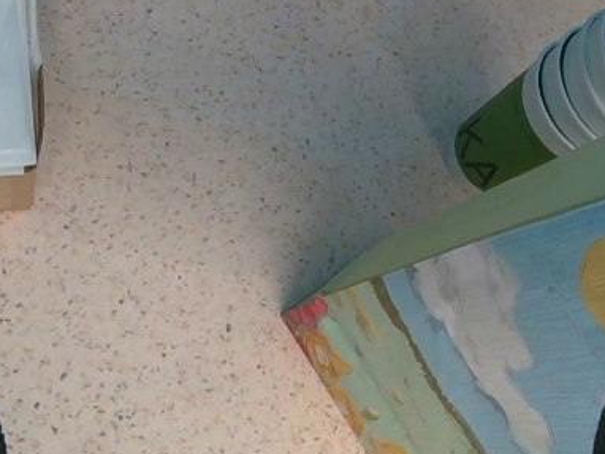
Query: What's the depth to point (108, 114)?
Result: approx. 14.7 inches
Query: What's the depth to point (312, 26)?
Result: approx. 18.1 inches
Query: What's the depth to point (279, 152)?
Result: approx. 16.4 inches
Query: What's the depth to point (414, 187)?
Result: approx. 18.0 inches
